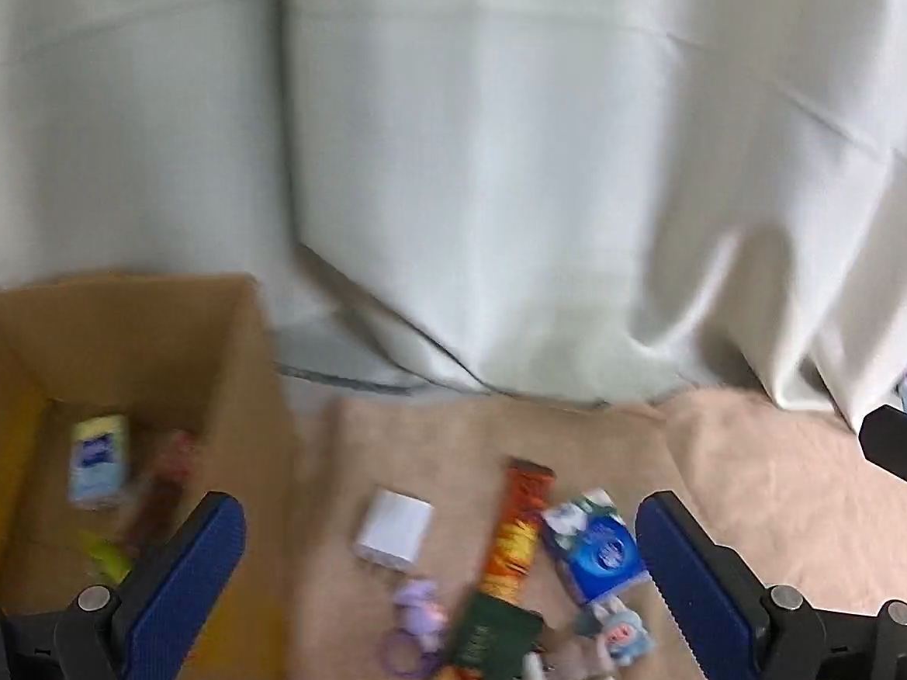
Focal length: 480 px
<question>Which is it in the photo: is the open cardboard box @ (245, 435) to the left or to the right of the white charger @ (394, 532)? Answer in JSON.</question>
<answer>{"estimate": "left"}</answer>
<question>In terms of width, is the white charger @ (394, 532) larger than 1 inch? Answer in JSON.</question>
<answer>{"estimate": true}</answer>
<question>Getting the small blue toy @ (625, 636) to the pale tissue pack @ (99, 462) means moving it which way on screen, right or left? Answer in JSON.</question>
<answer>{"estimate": "left"}</answer>
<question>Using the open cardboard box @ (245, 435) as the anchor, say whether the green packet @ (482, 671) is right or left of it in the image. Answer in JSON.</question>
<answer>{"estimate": "right"}</answer>
